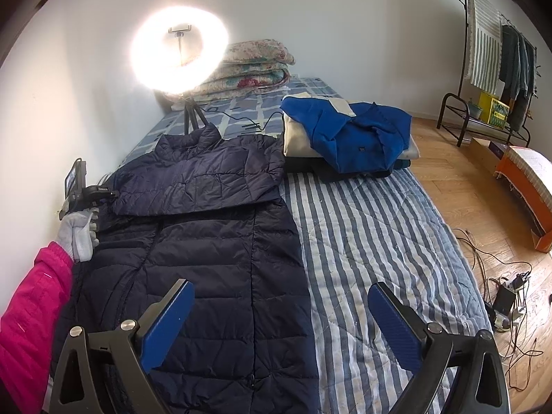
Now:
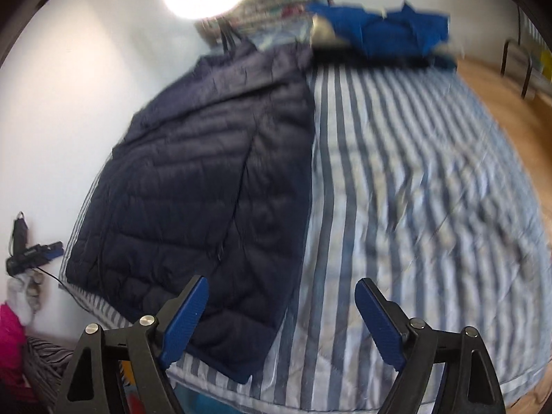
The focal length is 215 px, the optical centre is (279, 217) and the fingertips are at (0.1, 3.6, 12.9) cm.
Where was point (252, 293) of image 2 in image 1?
[292, 406]
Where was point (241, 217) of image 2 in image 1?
[263, 353]
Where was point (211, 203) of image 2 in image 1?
[229, 341]
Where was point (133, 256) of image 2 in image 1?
[160, 387]
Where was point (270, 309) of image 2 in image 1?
[309, 412]
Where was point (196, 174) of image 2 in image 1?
[207, 315]
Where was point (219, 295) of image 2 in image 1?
[263, 411]
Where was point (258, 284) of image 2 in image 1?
[295, 399]
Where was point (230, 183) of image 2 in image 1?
[245, 324]
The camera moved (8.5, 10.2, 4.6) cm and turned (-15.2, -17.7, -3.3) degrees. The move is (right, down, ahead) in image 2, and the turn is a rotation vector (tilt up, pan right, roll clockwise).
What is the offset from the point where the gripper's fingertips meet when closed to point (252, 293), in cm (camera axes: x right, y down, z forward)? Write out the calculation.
Same point in image 1: (292, 406)
Lens distortion: large, but it mostly cancels out here
Without the rotation = (292, 406) rotated by (15.2, 17.7, 3.3) degrees = (346, 331)
Shift in x = 346 - 252 = 94 px
Pixels from centre = 346 - 279 = 67 px
Depth = (focal length × move right - pixels from centre × move ahead) / shift = (215 × 8.5 - 67 × 4.6) / 94 = (1827.5 - 308.2) / 94 = 1519.3 / 94 = 16.2 cm
Right of the camera ≈ -2.1 cm
Down from the camera ≈ 6.0 cm
Offset = (right, down, depth) - fingertips = (-2.1, 6.0, 16.2) - (0.1, 3.6, 12.9) = (-2.2, 2.4, 3.3) cm
Between the fingers? no
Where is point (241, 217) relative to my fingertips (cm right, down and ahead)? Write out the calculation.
Same point in image 1: (263, 353)
Lens distortion: large, but it mostly cancels out here
Without the rotation = (263, 353) rotated by (15.2, 17.7, 3.3) degrees = (323, 286)
Shift in x = 323 - 241 = 82 px
Pixels from centre = 323 - 279 = 44 px
Depth = (focal length × move right - pixels from centre × move ahead) / shift = (215 × 8.5 - 44 × 4.6) / 82 = (1827.5 - 202.4) / 82 = 1625.1 / 82 = 19.8 cm
Right of the camera = (x - centre x) × depth / focal length = (241 - 279) × 19.8 / 215 = -3.5 cm
Down from the camera = (y - centre y) × depth / focal length = (217 - 217) × 19.8 / 215 = 0.0 cm
Offset = (right, down, depth) - fingertips = (-3.5, 0.0, 19.8) - (0.1, 3.6, 12.9) = (-3.6, -3.6, 6.9) cm
Between the fingers? no
